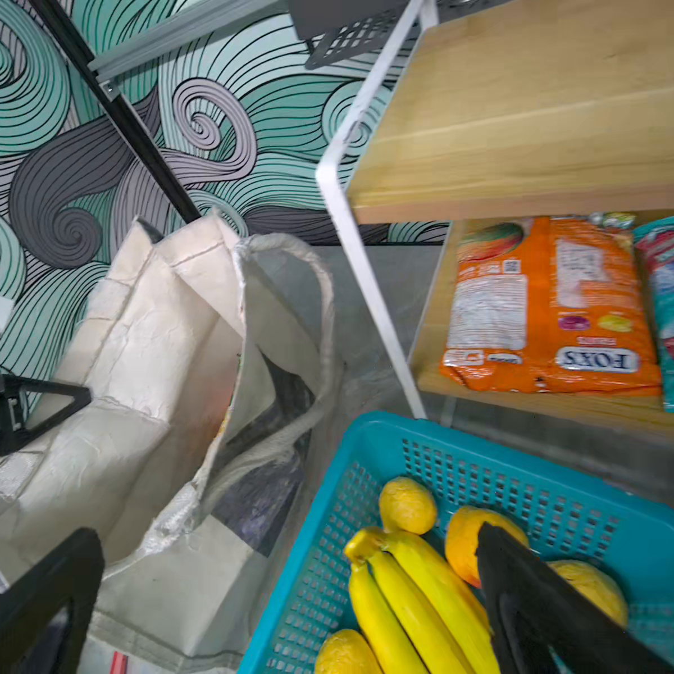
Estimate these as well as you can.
Prompt: If this photo were mirrored left to right, would the orange toy fruit at pixel <470, 518> end up on the right half?
Response: no

Prompt: Which side should I shove the orange toy fruit at pixel <470, 518> from, left or right, so it slides out of the frame across the closer side edge?
Response: left

